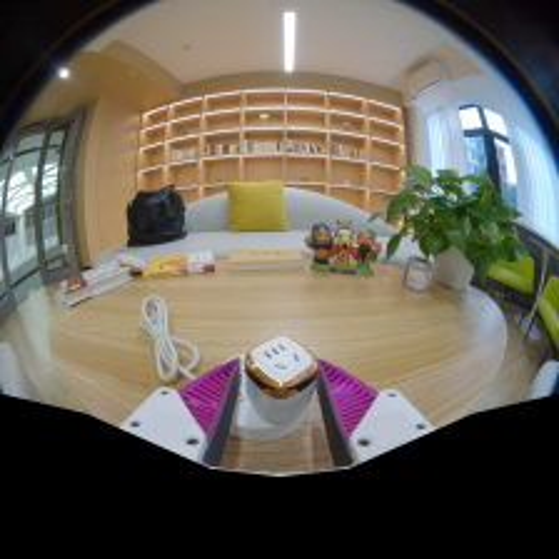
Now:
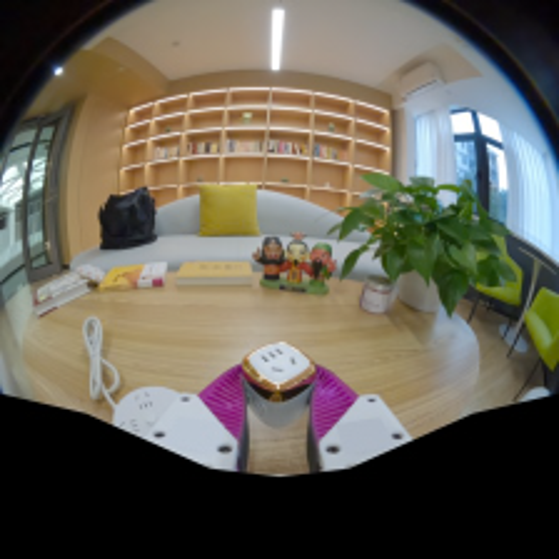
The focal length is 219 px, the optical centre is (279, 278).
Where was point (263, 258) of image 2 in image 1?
[314, 243]
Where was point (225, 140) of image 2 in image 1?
[244, 141]
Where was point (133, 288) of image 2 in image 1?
[182, 274]
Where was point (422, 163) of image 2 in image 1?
[436, 159]
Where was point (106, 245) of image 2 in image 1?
[134, 242]
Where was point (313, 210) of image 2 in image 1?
[338, 206]
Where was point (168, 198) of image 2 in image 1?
[190, 198]
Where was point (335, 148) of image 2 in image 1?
[352, 146]
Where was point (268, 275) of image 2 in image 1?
[318, 259]
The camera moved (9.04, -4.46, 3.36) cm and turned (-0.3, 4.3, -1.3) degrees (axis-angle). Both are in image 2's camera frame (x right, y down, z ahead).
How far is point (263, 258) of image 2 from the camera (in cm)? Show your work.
Same point in image 1: (314, 243)
Lens distortion: small
With the camera's turn undone = (314, 243) rotated by (0.3, -4.3, 1.3) degrees = (298, 243)
Shift in x = 298 - 263 = 35 px
Pixels from centre = 298 - 279 = 19 px
Depth = (focal length * move right - pixels from centre * move ahead) / shift = (219 * 9.04 - 19 * 3.36) / 35 = (1979.76 - 63.84) / 35 = 1915.92 / 35 = 54.7 cm
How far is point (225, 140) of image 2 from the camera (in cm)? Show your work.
Same point in image 1: (244, 141)
Lens distortion: too large to triangulate
Estimated depth ≈ 233.5 cm
